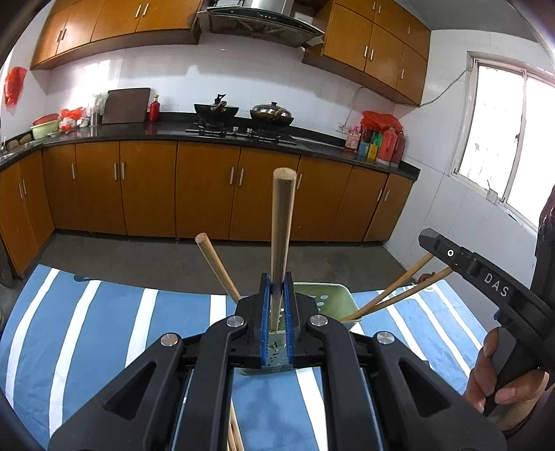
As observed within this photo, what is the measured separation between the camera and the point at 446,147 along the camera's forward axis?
131.1 cm

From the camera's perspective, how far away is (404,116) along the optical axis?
1715mm

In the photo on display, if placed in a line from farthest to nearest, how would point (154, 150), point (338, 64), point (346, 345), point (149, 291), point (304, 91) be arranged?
point (304, 91) > point (338, 64) > point (154, 150) > point (149, 291) > point (346, 345)

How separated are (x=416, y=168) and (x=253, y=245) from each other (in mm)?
1632

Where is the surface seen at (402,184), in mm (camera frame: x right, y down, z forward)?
(1126, -366, 1662)

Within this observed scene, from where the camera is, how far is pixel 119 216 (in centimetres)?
118.3

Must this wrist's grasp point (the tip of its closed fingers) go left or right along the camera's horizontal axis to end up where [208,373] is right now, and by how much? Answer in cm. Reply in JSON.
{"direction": "left", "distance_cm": 1.9}

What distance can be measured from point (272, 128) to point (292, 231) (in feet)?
2.566

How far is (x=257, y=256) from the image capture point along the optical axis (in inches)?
60.55

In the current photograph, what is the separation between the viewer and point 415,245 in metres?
1.672

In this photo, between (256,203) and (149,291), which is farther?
(256,203)

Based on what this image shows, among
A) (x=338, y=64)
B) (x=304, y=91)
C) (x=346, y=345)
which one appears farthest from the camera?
(x=304, y=91)

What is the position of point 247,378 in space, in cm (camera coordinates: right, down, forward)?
(-4.3, 22.6, 25.5)

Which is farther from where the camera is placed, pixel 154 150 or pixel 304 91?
pixel 304 91

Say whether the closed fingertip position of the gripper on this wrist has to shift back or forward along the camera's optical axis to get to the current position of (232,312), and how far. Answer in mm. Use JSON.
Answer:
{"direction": "forward", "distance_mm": 225}

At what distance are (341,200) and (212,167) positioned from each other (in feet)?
3.195

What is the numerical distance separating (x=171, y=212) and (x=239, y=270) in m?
0.591

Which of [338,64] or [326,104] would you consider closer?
[338,64]

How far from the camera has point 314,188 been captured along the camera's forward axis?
147.4 cm

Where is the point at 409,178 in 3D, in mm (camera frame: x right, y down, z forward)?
(1201, -428, 1648)

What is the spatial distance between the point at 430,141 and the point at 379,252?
47.37 inches

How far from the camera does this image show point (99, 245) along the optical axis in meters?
1.150

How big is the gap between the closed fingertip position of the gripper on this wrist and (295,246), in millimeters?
1630

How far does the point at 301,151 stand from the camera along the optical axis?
1.303m

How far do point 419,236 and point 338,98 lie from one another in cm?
198.7

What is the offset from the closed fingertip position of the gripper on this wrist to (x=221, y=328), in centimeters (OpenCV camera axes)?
(-2.0, 0.3, -6.1)

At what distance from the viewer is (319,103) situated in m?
1.682
